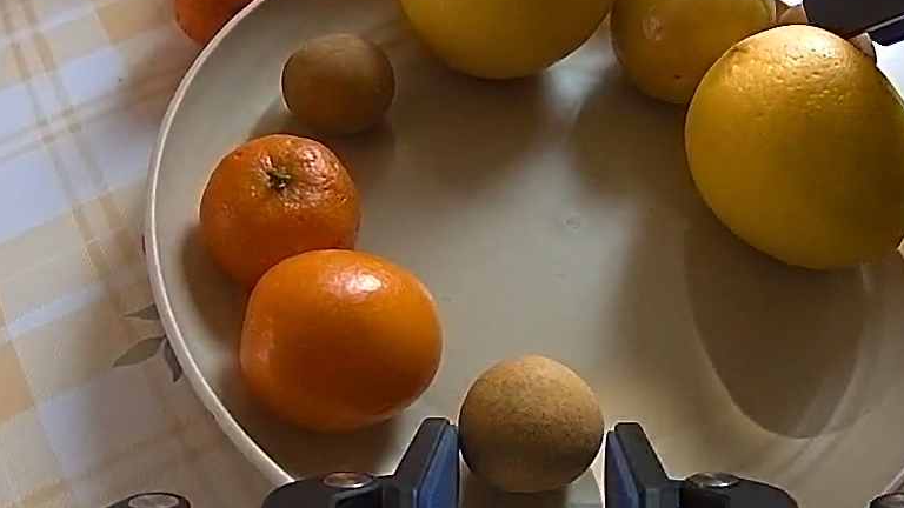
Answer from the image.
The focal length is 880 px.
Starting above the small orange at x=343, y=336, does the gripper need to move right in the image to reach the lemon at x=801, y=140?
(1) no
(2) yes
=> (2) yes
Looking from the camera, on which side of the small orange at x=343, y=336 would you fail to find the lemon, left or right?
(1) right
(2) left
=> (2) left
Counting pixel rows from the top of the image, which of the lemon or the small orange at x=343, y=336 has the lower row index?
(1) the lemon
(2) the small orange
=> (1) the lemon
